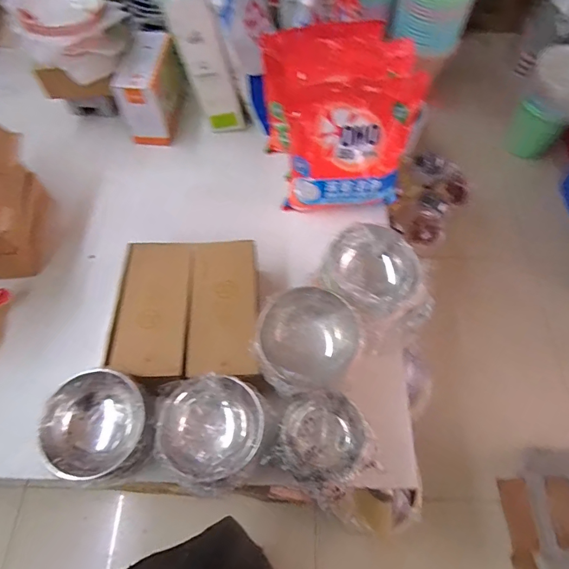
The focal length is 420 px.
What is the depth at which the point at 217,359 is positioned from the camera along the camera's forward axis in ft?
2.37

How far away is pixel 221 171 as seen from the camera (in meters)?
1.14

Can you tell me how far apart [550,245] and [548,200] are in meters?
0.19

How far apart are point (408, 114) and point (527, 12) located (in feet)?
6.22

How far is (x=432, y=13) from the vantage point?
5.459 feet

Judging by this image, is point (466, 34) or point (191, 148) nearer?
point (191, 148)

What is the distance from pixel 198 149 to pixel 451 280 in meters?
1.22

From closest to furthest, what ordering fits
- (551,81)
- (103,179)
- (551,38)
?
1. (103,179)
2. (551,81)
3. (551,38)

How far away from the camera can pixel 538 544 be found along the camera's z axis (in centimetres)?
110.9

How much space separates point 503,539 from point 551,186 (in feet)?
4.31

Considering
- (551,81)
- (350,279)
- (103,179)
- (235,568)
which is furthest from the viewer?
(551,81)

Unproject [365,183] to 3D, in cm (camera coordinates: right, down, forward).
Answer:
(18.5, -23.1, 95.3)

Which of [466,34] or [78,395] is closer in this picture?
[78,395]

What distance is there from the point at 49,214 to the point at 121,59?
419mm

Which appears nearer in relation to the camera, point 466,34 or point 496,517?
point 496,517

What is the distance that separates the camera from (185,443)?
2.089 feet

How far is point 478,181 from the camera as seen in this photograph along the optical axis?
6.024 ft

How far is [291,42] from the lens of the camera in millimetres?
874

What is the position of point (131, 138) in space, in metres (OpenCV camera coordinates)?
(-0.418, -0.397, 1.138)

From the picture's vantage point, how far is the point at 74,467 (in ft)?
2.00

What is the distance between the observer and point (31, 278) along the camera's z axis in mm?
912

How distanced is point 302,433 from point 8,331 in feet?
2.29

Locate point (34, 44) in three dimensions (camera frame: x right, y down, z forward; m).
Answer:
(-0.549, -0.528, 0.917)
